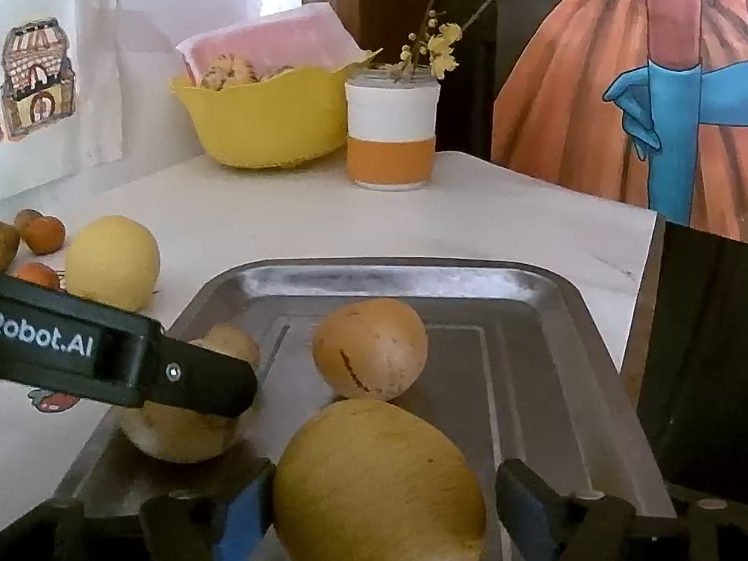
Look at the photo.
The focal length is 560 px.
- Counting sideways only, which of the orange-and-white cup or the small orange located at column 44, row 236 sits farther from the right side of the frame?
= the small orange
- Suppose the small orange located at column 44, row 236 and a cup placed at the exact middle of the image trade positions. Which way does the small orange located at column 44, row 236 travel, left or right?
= right
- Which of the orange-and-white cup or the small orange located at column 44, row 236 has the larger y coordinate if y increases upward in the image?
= the orange-and-white cup
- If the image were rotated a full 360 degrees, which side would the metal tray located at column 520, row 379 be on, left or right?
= right
